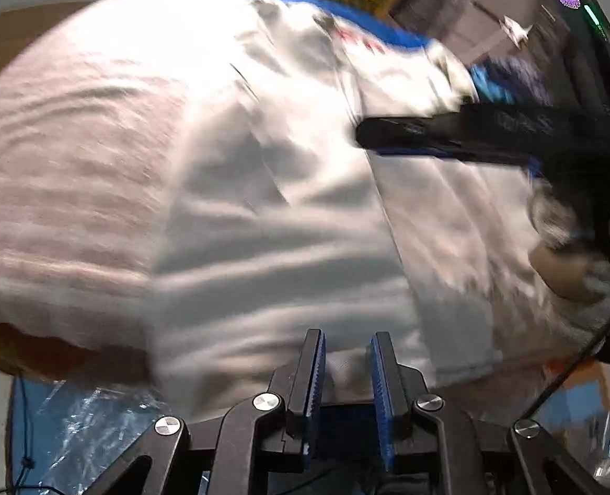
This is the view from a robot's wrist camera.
### Of the spot at pixel (335, 226) and the spot at pixel (465, 26), which sits deeper in the scene?
The spot at pixel (465, 26).

### dist the spot at pixel (335, 226) to the spot at pixel (326, 257) in cm? No need to be exact. Spell it out.
Two centimetres.

### camera to the spot at pixel (476, 246) longer than camera to the spot at pixel (170, 307)?
Yes.

### Need depth of the spot at pixel (516, 221) from the camera. Report lengths in cm. No need to be exact. Spell it out.
Thirty centimetres.

### I'm wondering how far the spot at pixel (170, 307) is from the spot at pixel (516, 221). Report lengths in cm. No need to be exact. Spell it out.
Thirty-three centimetres.

### Tell me whether the spot at pixel (326, 257) is closer to the camera than the spot at pixel (379, 346).
No.

